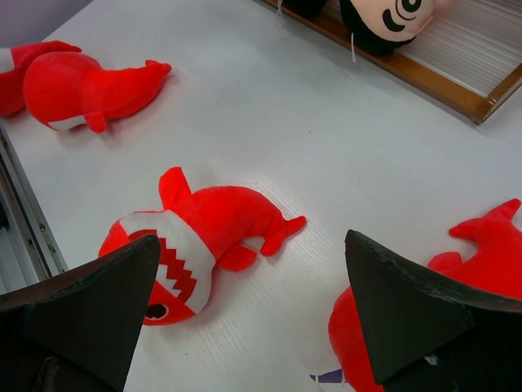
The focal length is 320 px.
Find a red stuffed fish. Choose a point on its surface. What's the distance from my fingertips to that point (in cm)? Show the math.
Where the fingertips would meet: pixel (251, 240), depth ≈ 14.9 cm
Red stuffed fish: pixel (69, 93), depth ≈ 45.2 cm
Ahead = object depth - fingertip depth = 45.2 - 14.9 = 30.3 cm
Right of the fingertips ≈ -26.8 cm
Down from the fingertips ≈ -16.8 cm
Straight-line distance = sqrt(ahead^2 + right^2 + down^2) = sqrt(30.3^2 + (-26.8)^2 + (-16.8)^2) = 43.8 cm
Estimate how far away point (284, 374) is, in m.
0.32
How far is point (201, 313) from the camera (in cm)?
35.8
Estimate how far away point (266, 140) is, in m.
0.42
